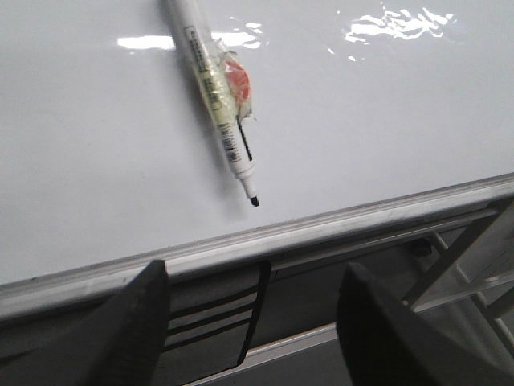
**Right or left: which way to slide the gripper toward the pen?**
left

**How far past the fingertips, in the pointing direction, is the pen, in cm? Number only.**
13.2

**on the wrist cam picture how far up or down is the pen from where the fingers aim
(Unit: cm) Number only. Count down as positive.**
-4.5

